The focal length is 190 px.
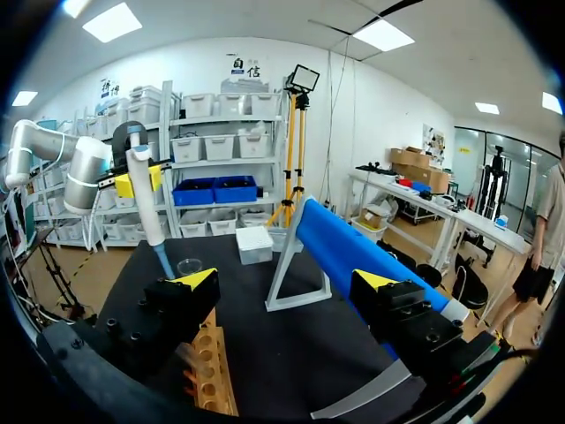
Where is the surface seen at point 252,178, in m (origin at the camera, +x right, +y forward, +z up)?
(-0.394, 2.118, 0.321)

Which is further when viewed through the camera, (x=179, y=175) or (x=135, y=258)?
(x=179, y=175)

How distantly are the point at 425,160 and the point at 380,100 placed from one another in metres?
1.47

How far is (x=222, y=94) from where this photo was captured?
1.45 m

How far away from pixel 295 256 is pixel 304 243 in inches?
12.45

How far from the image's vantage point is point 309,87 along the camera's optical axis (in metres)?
1.47

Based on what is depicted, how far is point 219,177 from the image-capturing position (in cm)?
216.1

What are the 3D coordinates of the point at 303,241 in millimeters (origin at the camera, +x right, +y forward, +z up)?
(28, 299, -57)

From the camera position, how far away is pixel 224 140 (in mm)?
1512

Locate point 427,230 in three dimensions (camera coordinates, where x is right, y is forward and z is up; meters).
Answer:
(2.303, 2.375, -0.382)

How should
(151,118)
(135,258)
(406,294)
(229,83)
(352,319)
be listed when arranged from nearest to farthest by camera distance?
(406,294)
(352,319)
(135,258)
(151,118)
(229,83)

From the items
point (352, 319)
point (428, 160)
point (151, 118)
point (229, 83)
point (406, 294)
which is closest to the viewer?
point (406, 294)

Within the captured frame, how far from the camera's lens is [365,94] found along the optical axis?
2.39m

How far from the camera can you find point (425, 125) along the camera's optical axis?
2.92 m

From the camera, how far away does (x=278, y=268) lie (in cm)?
35.7

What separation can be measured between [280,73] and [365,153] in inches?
69.46

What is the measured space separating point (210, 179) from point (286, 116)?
1.15m

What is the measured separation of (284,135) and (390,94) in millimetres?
2426

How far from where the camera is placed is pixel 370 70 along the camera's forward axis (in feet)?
7.39

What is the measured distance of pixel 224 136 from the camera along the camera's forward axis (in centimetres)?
149.6

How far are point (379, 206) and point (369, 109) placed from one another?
62.13 inches

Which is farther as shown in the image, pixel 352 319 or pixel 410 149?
pixel 410 149

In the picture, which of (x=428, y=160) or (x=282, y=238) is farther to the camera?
(x=428, y=160)
